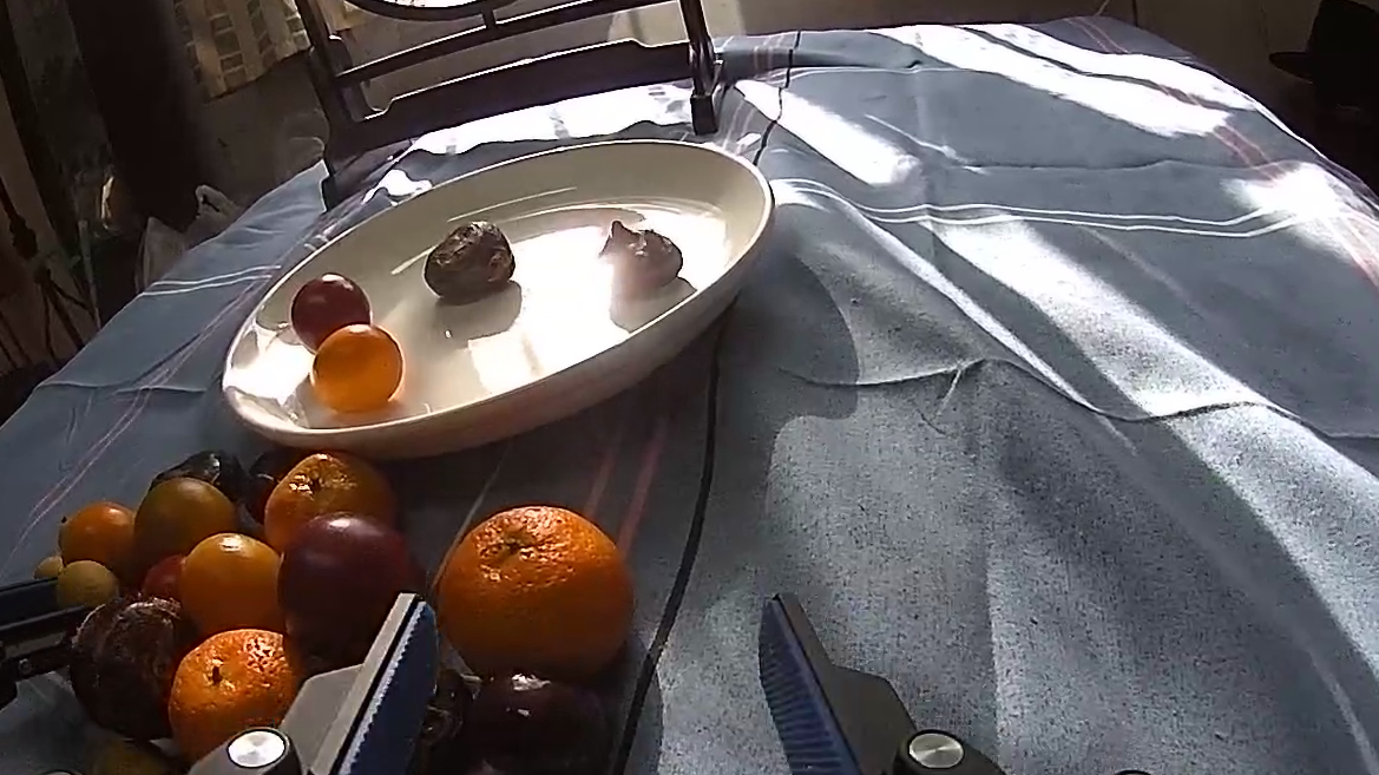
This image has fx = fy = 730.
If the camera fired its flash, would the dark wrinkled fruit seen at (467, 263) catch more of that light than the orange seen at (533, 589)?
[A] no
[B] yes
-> [A] no
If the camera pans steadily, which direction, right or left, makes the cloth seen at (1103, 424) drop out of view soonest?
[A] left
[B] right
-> [A] left
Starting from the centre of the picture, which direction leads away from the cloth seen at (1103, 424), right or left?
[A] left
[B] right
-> [A] left
